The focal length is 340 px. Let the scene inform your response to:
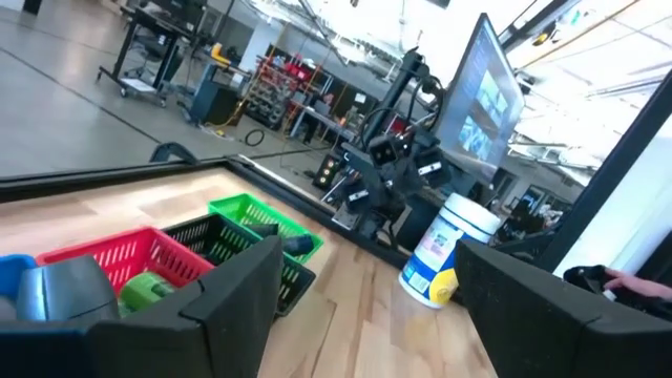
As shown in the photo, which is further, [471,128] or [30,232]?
[471,128]

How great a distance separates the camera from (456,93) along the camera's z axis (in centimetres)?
86.5

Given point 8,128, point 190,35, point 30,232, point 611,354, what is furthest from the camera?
point 190,35

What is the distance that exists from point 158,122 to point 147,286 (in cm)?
252.6

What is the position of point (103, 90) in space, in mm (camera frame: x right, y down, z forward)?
(-1704, -733, 2435)

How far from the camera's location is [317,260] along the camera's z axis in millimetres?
549

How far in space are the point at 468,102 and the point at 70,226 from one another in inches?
35.51

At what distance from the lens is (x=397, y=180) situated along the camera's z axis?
59.6 centimetres

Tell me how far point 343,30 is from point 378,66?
55.0cm

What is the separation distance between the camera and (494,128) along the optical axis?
1.109 meters

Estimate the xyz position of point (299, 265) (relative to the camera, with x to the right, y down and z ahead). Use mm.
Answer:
(-49, 92, 428)

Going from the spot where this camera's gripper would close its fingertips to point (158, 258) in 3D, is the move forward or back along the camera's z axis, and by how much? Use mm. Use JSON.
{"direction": "forward", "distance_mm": 226}

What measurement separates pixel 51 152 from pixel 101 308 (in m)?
1.753

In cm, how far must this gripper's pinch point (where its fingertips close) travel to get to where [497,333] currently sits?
4.2

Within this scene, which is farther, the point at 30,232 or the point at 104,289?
the point at 30,232

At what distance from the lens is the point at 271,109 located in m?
3.623

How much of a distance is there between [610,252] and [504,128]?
725 mm

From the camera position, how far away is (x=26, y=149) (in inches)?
56.16

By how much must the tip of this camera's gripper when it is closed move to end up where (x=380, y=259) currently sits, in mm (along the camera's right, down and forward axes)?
(75, 120, 588)

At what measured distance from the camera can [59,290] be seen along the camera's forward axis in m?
0.179

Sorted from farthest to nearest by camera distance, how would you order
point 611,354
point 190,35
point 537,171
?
point 537,171 → point 190,35 → point 611,354

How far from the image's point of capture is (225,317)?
65mm

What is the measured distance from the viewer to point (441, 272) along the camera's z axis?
0.595 meters

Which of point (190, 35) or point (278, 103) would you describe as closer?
point (190, 35)

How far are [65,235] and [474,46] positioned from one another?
0.910m

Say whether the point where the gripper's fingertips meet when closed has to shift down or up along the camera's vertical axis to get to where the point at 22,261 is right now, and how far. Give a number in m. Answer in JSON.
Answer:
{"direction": "down", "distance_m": 0.030}

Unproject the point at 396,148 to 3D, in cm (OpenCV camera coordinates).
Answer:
(10.3, -7.8, 60.8)
